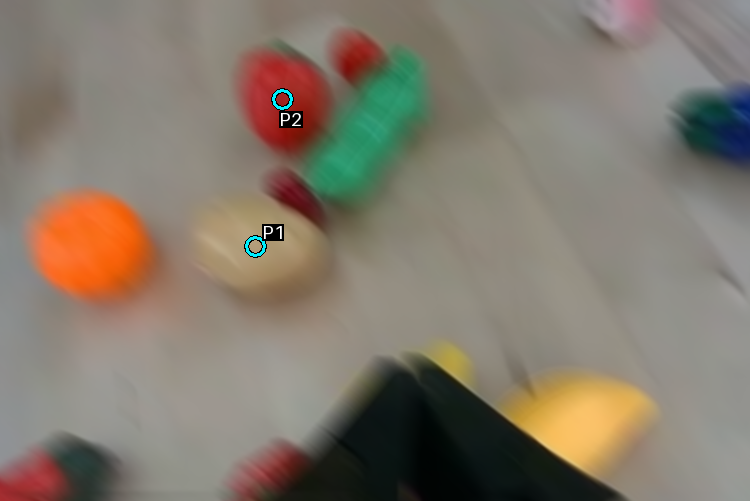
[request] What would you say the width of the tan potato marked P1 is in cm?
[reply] About 5.5 cm, judging by the image.
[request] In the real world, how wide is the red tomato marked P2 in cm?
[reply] Around 4.2 cm across.
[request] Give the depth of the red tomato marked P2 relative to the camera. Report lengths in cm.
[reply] That's 28.2 cm.
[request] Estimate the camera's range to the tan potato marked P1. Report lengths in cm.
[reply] The depth is 24.2 cm.
